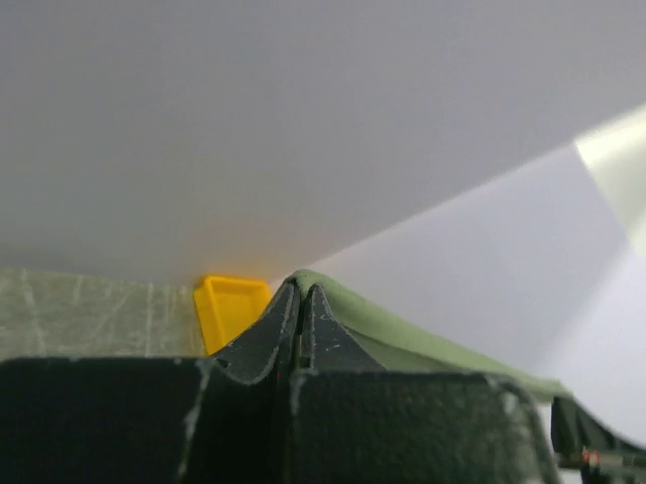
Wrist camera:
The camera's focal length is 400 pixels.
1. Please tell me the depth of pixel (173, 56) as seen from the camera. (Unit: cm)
About 36.3 cm.
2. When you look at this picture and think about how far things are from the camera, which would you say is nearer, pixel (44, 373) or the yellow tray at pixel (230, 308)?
Pixel (44, 373).
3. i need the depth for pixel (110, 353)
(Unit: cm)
About 66.8 cm.
